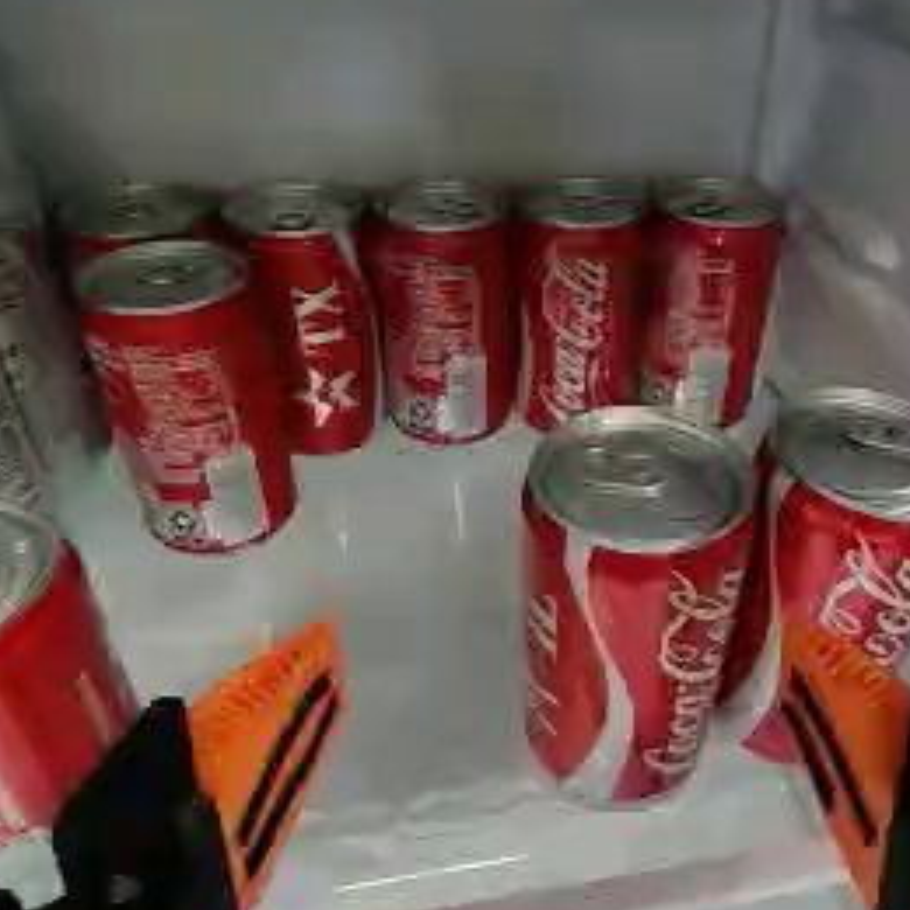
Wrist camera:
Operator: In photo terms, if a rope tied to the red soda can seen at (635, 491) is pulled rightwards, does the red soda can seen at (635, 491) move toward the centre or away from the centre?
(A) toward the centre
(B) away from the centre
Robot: (B) away from the centre
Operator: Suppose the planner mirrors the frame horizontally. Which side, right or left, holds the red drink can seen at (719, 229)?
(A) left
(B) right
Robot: (A) left
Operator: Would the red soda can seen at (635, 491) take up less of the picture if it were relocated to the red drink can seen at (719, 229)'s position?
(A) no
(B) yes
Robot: (B) yes
